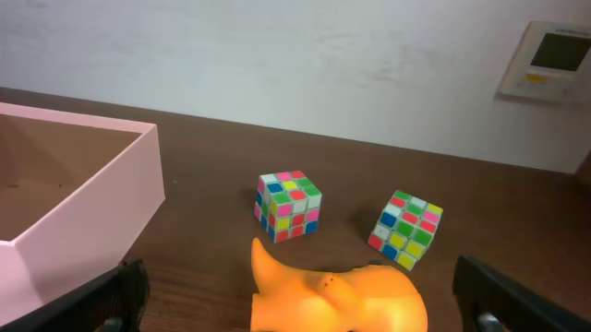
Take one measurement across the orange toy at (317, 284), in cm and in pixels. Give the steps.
Physical span ≈ 12.1 cm
Edge pixels: (257, 284), (412, 284)
Span in the image = 412 - 257 = 155 px
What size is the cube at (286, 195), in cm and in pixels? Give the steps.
Physical span ≈ 7.6 cm
Edge pixels: (283, 173), (293, 237)
Span in the image = sqrt((293 - 283)^2 + (237 - 173)^2) = 65 px
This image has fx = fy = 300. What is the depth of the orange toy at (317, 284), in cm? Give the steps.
Depth = focal length * physical span / span in the image = 300 * 12.1 / 155 = 23.4 cm
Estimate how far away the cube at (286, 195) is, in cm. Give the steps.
Depth = focal length * physical span / span in the image = 300 * 7.6 / 65 = 35.1 cm
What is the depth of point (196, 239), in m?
0.33
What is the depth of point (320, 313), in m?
0.21
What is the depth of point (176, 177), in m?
0.42
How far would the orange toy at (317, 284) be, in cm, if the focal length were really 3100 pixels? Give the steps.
Depth = focal length * physical span / span in the image = 3100 * 12.1 / 155 = 242.0 cm
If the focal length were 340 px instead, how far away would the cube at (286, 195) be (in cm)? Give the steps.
Depth = focal length * physical span / span in the image = 340 * 7.6 / 65 = 39.8 cm
